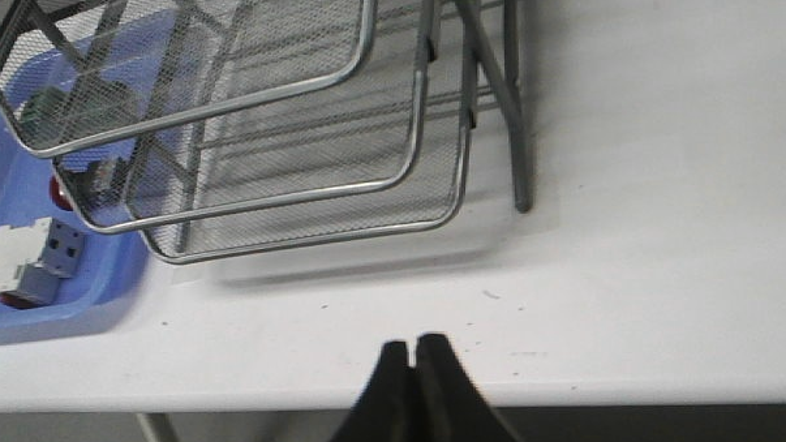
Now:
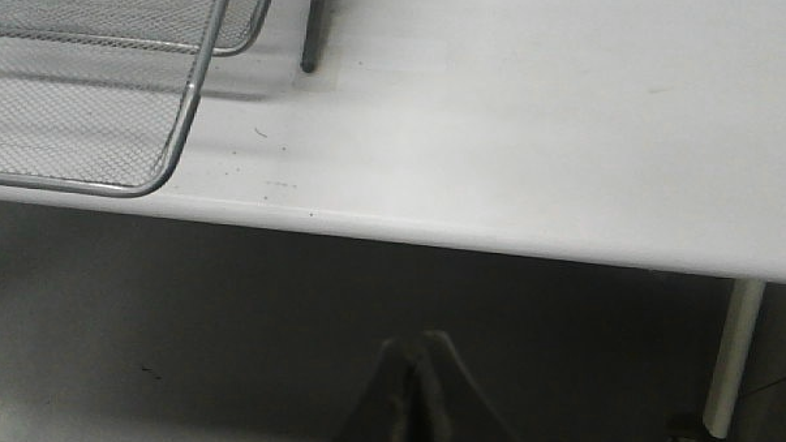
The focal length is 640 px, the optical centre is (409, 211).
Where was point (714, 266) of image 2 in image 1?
out of view
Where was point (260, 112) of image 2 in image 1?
[484, 271]
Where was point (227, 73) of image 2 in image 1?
[439, 233]
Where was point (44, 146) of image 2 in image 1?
[290, 352]
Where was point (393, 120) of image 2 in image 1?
[639, 247]
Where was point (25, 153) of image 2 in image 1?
[274, 363]
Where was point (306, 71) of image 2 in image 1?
[523, 211]
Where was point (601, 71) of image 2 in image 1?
out of view
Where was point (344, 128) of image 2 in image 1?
[583, 269]
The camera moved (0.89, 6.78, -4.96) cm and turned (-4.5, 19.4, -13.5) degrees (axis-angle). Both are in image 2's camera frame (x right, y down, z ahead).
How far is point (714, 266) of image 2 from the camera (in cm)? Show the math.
Match in image 1: out of view, so can't triangulate
Depth by eye: about 39.4 cm
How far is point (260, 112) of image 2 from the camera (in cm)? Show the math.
Match in image 1: (484, 271)
Lens distortion: small
With the camera's turn undone = (484, 271) rotated by (4.5, -19.4, 13.5) degrees = (256, 211)
Disparity in y = 211 - 112 = 99 px
Pixels from centre = 211 - 211 = 0 px
Depth = (focal length * move down - pixels from centre * move ahead) / disparity = (640 * 6.78 - 0 * (-4.96)) / 99 = (4339.2 - 0) / 99 = 4339.2 / 99 = 43.8 cm
